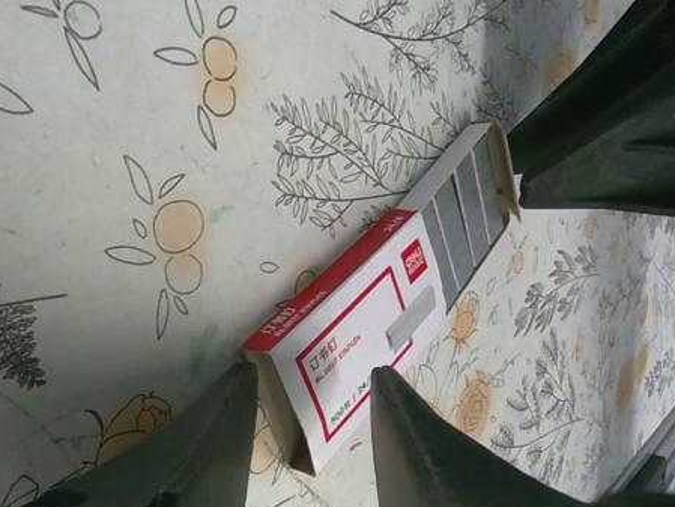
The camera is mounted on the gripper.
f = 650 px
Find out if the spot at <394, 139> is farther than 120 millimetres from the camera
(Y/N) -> Y.
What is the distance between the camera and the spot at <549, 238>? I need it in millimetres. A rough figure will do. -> About 294 millimetres.
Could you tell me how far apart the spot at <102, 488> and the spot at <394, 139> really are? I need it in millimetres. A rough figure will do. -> About 138 millimetres.
